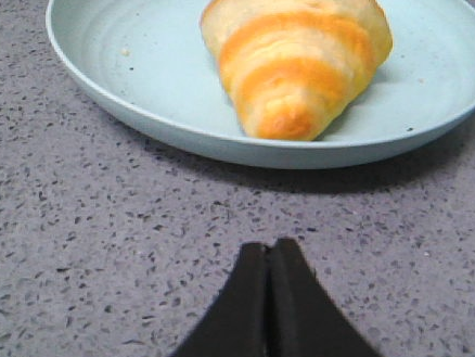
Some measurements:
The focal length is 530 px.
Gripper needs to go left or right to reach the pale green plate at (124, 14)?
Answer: Left
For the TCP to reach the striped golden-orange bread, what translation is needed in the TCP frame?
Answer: 0.9 cm right; 3.5 cm up; 10.8 cm forward
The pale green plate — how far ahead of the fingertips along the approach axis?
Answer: Around 18.3 cm
